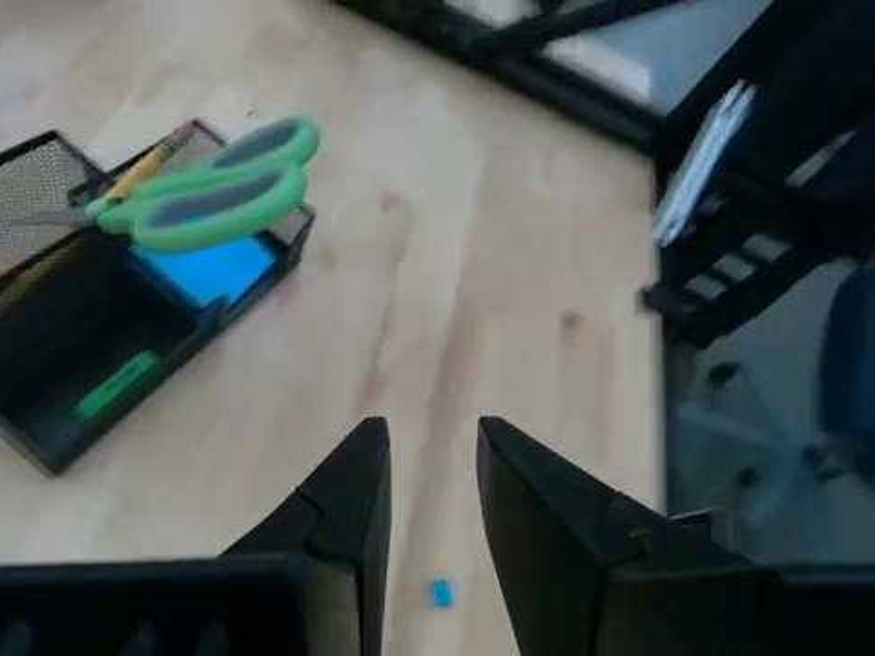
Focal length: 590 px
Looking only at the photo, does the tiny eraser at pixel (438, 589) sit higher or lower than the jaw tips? In the photo, the tiny eraser at pixel (438, 589) appears lower than the jaw tips.
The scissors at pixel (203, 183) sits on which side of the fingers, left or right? For the scissors at pixel (203, 183), it's left.
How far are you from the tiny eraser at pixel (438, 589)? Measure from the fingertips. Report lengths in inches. I estimate 10.3 in.
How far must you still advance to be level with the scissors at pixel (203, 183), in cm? Still 13.2 cm.
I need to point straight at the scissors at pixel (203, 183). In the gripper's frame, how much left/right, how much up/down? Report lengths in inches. You'd move 3.0 in to the left and 1.3 in up.
